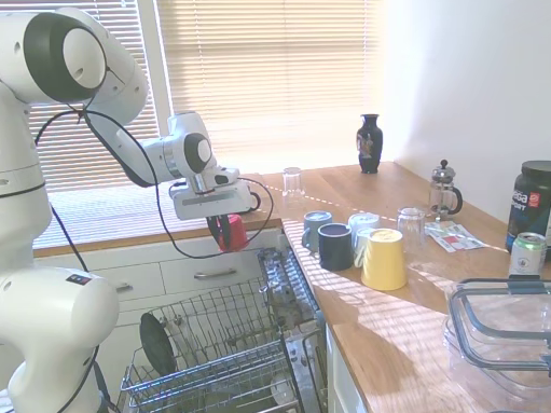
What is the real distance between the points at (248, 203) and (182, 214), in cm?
17.8
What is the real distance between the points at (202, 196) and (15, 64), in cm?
56.8
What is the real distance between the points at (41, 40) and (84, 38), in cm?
4.9
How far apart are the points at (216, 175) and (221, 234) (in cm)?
16.9
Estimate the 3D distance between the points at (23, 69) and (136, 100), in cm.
21.6
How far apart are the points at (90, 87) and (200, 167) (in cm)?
38.3
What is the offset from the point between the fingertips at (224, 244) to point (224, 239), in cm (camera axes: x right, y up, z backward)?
0.3, 1.2, 2.0
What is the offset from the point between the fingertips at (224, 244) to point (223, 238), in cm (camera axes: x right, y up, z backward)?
0.1, 1.4, 2.1
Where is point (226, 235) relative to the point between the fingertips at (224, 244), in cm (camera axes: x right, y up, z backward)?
0.8, 2.3, 1.4
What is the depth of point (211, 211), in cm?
105.0
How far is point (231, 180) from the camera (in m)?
0.987
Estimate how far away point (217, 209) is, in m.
1.044
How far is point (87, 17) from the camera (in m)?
0.595
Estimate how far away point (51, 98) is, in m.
0.525
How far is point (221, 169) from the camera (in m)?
1.014
